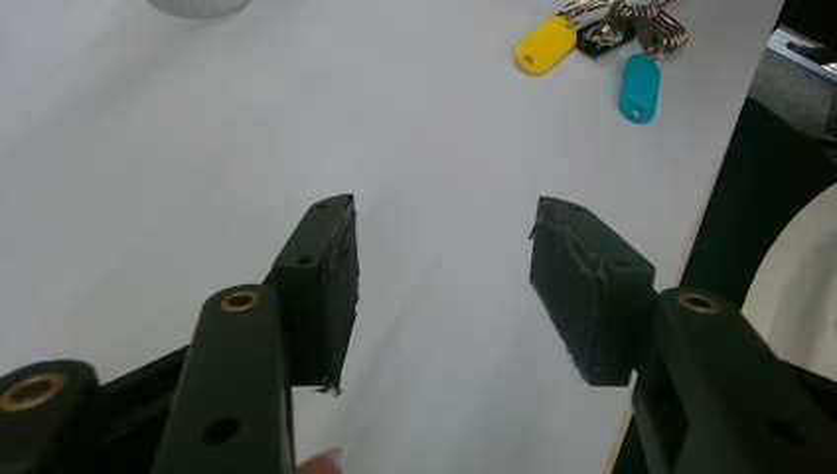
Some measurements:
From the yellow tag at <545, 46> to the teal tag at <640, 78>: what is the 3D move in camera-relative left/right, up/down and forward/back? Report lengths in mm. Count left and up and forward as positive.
-55, -16, +5
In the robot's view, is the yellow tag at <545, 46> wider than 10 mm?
yes
